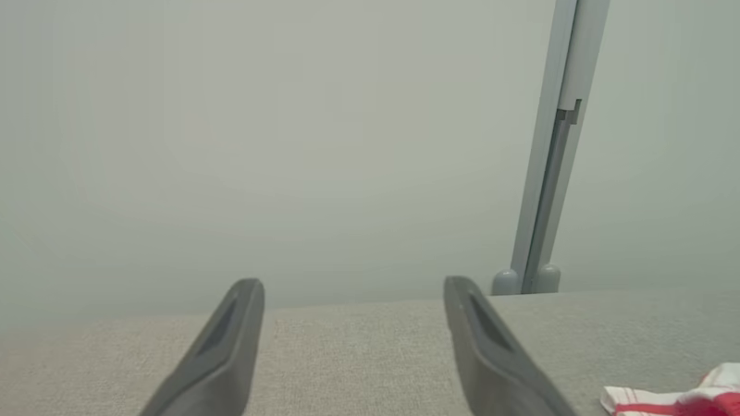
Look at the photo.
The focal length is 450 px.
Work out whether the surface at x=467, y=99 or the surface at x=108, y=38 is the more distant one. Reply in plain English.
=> Out of the surface at x=467, y=99 and the surface at x=108, y=38, the one further from the camera is the surface at x=467, y=99.
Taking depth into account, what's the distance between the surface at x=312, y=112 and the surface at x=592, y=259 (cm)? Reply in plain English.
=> The surface at x=312, y=112 and the surface at x=592, y=259 are 51.2 cm apart.
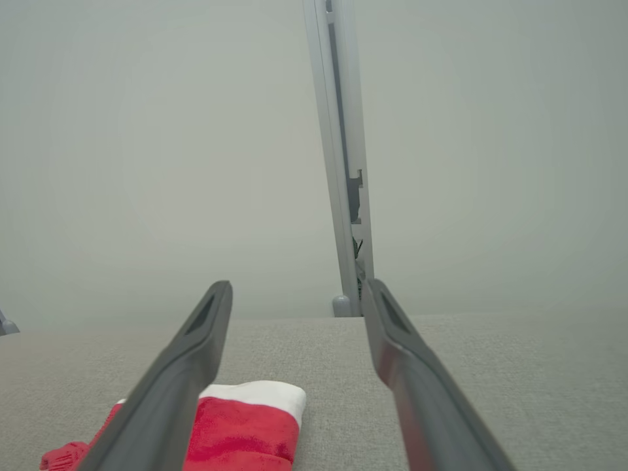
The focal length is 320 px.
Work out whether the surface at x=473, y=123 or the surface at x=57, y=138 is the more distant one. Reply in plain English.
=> Out of the surface at x=473, y=123 and the surface at x=57, y=138, the one further from the camera is the surface at x=57, y=138.
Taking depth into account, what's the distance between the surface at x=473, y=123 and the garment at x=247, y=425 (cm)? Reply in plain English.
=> The surface at x=473, y=123 and the garment at x=247, y=425 are 56.2 cm apart.
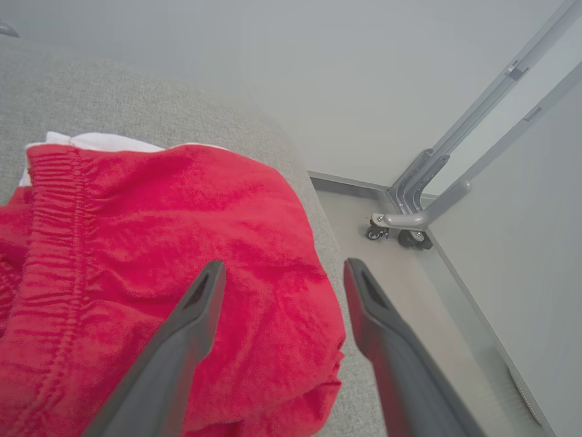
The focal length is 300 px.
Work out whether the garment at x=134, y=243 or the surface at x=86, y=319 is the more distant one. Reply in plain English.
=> Out of the garment at x=134, y=243 and the surface at x=86, y=319, the one further from the camera is the garment at x=134, y=243.
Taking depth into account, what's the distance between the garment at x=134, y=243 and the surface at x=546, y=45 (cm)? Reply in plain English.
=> The garment at x=134, y=243 and the surface at x=546, y=45 are 94.0 cm apart.
